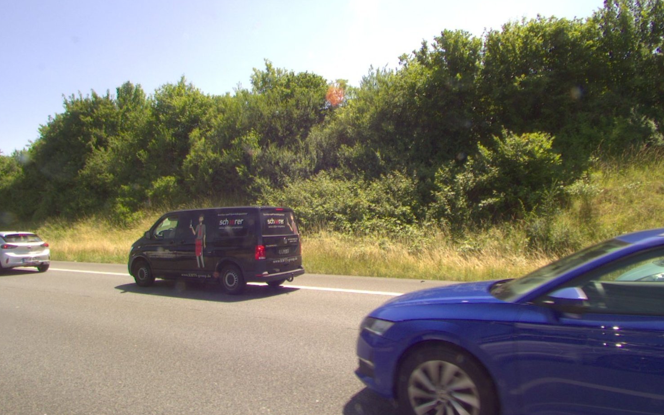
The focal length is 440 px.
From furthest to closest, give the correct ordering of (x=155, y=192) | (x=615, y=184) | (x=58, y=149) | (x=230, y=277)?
1. (x=58, y=149)
2. (x=155, y=192)
3. (x=615, y=184)
4. (x=230, y=277)

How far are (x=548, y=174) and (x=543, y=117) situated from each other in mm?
5385

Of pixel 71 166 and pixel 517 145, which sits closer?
pixel 517 145

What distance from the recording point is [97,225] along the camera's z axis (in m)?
29.2

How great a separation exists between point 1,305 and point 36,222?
1197 inches

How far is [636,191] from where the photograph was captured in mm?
16871

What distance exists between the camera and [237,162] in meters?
26.4

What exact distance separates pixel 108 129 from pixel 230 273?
106 feet

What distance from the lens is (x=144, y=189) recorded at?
29.7m

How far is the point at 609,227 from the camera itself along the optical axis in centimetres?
1506

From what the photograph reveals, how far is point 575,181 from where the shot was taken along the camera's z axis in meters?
18.5

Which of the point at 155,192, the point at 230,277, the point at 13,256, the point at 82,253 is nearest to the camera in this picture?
the point at 230,277

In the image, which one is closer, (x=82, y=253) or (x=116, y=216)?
(x=82, y=253)

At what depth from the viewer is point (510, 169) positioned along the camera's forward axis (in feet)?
58.7

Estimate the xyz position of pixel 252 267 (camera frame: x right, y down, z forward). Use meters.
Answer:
(-1.73, 1.24, 9.34)

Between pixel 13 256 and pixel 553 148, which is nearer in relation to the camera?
pixel 13 256

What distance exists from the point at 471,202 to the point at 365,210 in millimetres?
4223

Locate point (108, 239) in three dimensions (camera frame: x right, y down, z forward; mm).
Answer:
(-11943, 1628, 22622)

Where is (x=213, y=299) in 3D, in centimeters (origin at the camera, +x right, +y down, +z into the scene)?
(-250, 186, 900)

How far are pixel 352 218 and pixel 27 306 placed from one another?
13.2m

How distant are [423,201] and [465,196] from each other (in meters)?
1.99

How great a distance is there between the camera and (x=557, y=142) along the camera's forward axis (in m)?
20.8

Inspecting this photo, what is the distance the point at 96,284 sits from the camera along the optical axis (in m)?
11.3
